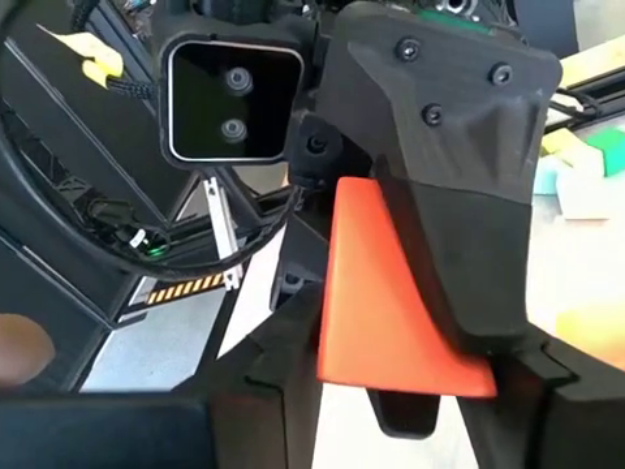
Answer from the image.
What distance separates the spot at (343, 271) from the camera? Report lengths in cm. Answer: About 8.3 centimeters.
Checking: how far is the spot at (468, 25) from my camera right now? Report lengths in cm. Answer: About 9.6 centimeters.
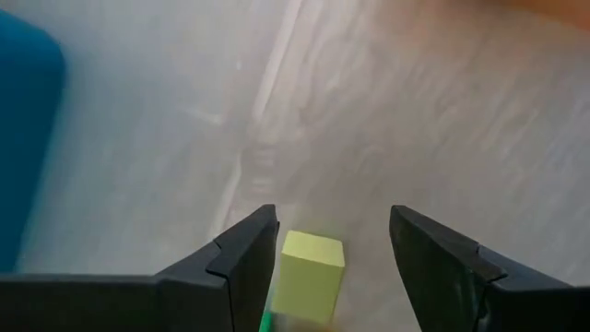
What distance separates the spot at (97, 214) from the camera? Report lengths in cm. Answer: About 17.3 centimeters.
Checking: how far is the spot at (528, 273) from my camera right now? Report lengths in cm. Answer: About 6.0 centimeters.
